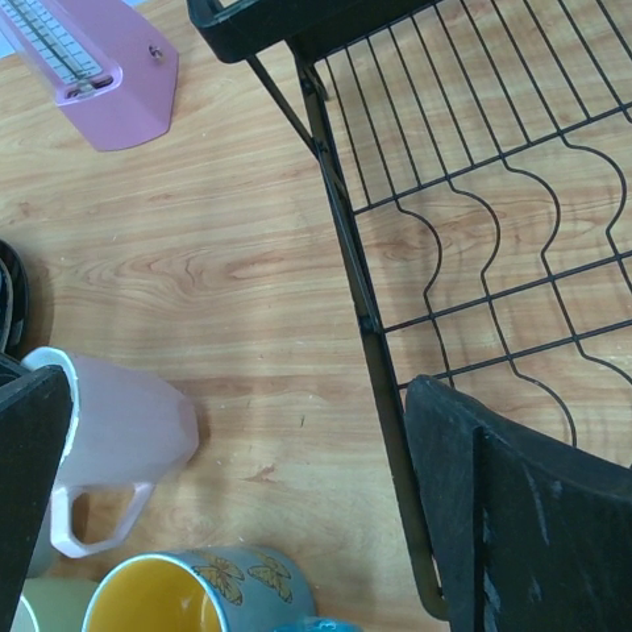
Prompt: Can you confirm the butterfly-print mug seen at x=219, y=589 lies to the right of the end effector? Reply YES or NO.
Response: NO

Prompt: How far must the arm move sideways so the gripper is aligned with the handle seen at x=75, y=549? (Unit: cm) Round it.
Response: left by 10 cm

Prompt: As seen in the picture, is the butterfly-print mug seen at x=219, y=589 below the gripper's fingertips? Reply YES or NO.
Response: YES

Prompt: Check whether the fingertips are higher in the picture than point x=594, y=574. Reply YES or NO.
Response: YES

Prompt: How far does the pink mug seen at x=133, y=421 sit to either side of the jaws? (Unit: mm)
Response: left by 69 mm

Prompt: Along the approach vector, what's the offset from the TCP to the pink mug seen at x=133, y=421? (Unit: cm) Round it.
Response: approximately 9 cm

